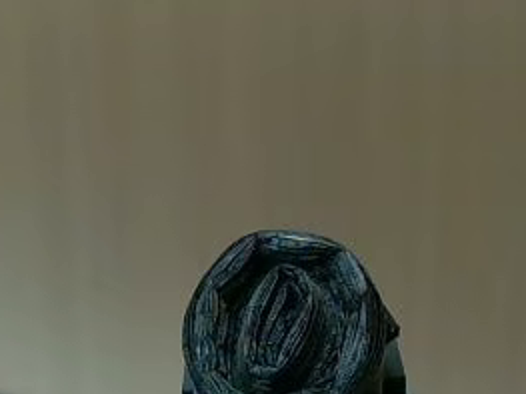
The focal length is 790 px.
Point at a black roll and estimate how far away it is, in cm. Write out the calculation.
Location: (287, 325)
Edges: (192, 382), (380, 367)
Size in the image = sqrt((380 - 192)^2 + (382 - 367)^2) = 189 px
Actual size: about 3.1 cm
Distance = focal length * actual size / size in the image = 790 * 3.1 / 189 = 13.0 cm
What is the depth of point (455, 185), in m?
0.48
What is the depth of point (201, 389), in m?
0.13
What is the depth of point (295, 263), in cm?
14.3
